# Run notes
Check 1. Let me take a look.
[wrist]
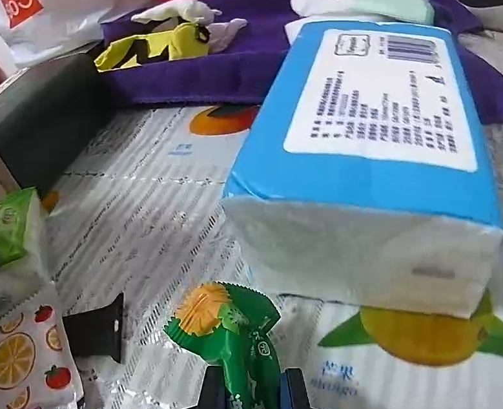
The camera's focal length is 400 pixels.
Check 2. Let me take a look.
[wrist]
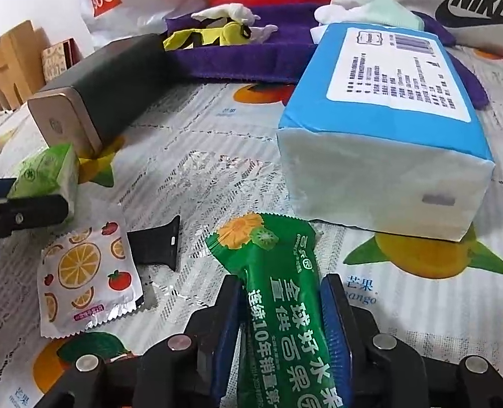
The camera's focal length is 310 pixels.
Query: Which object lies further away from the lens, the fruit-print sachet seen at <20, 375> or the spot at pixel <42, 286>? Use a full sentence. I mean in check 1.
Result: Comparing the fruit-print sachet seen at <20, 375> with the spot at pixel <42, 286>, the object at greater depth is the spot at pixel <42, 286>.
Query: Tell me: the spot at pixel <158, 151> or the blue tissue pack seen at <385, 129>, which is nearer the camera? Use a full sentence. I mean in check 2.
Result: Out of the spot at pixel <158, 151> and the blue tissue pack seen at <385, 129>, closest to the camera is the blue tissue pack seen at <385, 129>.
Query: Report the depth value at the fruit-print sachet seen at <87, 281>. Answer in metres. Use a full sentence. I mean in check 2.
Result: Along the camera's viewing axis, the fruit-print sachet seen at <87, 281> is 0.138 m out.
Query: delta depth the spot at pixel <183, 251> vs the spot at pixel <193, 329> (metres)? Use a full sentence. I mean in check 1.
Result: The distance from the camera to the spot at pixel <183, 251> exceeds that to the spot at pixel <193, 329> by 0.068 m.
